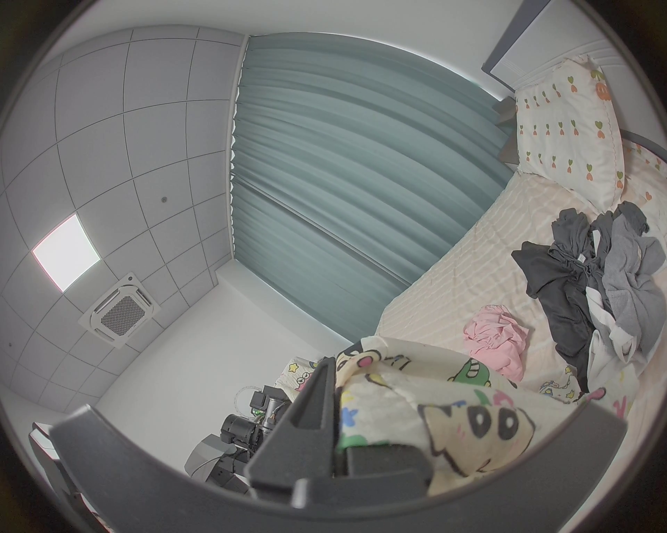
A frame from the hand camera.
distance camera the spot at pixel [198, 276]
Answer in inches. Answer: approximately 100.2 inches
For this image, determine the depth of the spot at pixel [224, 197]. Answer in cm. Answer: approximately 221.5 centimetres
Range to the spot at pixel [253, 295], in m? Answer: approximately 2.898 metres
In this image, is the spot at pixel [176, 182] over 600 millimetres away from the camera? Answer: yes
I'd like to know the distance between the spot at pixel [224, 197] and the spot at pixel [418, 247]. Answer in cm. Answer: approximately 253.2 centimetres
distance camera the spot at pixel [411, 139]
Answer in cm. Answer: approximately 104.5 centimetres
